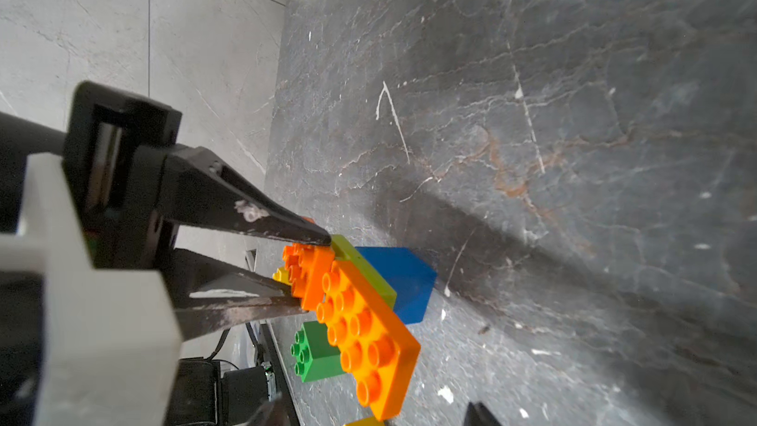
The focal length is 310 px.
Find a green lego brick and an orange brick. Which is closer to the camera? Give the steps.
Green lego brick: pixel (317, 357), depth: about 23.6 cm
Orange brick: pixel (379, 347), depth: about 11.7 cm
Compare the depths: 11.7 < 23.6
Closer to the camera: orange brick
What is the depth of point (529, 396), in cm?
13.1
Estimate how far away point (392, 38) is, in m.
0.224
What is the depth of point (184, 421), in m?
0.347
